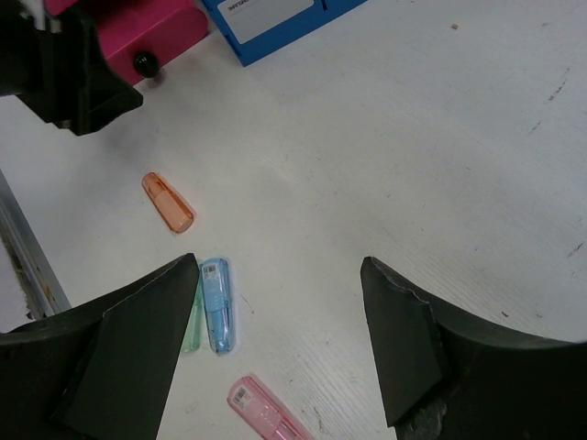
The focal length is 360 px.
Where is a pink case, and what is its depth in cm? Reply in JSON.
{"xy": [255, 403], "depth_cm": 28.5}
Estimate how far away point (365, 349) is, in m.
0.284
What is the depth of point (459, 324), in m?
0.079
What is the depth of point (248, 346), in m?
0.315
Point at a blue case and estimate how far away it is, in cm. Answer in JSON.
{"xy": [215, 279], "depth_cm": 32.8}
